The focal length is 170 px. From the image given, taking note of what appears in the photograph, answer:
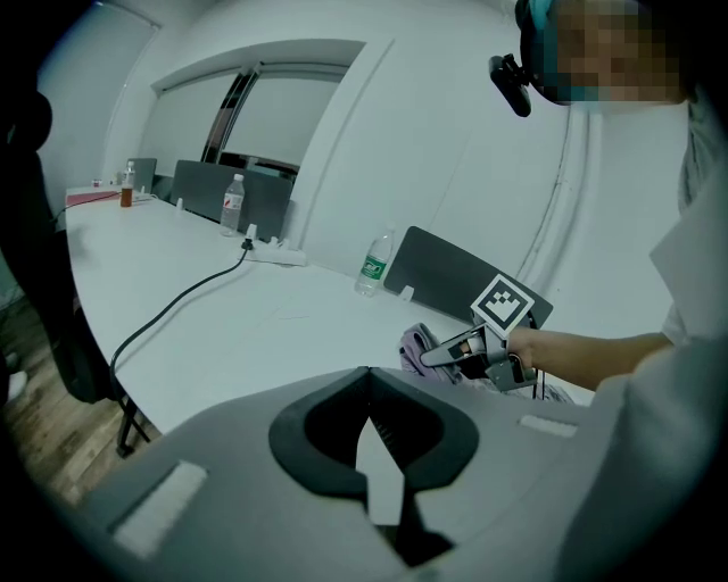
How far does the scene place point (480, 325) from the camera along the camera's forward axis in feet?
0.710

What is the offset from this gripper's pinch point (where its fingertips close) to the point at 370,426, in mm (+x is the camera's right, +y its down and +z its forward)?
(-3, 122, 67)

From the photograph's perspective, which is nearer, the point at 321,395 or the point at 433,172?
the point at 321,395

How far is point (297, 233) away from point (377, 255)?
1.232 feet

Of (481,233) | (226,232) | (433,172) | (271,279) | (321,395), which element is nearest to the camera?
(321,395)

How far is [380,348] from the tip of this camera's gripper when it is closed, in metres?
0.234

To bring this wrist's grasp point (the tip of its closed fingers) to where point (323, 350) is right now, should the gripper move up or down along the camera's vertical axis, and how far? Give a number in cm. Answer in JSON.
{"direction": "down", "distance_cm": 5.5}

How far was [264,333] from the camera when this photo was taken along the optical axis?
24.8 cm

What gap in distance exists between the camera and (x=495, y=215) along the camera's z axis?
59.5cm

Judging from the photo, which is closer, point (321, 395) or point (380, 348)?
point (321, 395)

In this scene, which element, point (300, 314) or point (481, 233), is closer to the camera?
point (300, 314)

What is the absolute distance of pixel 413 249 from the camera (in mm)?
556

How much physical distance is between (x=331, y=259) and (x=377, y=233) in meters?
0.218

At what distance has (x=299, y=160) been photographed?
72.2 centimetres

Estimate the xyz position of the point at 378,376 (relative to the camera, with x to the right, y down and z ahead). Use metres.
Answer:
(0.007, 0.054, 0.094)

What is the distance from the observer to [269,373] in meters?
0.192

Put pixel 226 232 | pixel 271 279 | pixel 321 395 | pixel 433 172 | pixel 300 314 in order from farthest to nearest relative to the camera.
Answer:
1. pixel 433 172
2. pixel 226 232
3. pixel 271 279
4. pixel 300 314
5. pixel 321 395

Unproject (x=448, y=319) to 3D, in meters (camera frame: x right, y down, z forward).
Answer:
(0.319, 0.134, 0.620)

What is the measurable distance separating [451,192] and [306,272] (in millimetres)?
617

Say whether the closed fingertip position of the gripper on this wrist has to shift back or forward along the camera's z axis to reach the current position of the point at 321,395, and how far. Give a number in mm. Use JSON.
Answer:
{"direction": "back", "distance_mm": 41}

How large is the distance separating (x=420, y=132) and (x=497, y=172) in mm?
360

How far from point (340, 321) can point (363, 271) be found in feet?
0.618

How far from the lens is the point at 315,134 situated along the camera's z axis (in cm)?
52.0

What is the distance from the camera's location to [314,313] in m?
0.352

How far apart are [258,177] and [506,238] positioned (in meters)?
1.045

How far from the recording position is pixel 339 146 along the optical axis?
21.83 inches

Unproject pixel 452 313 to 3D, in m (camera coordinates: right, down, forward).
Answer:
(0.335, 0.108, 0.625)
